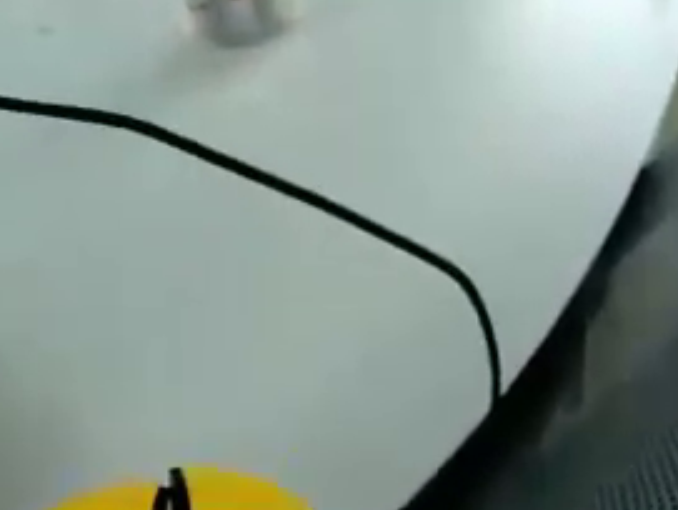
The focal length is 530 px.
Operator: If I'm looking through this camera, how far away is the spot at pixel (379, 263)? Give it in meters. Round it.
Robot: It's 0.28 m away.
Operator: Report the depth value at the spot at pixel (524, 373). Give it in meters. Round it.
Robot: I'd estimate 0.24 m.
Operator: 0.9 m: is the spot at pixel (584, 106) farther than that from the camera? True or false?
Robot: False
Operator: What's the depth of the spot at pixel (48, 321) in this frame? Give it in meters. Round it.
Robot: Depth: 0.26 m.
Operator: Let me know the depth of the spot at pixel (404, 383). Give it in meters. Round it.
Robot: 0.24 m.
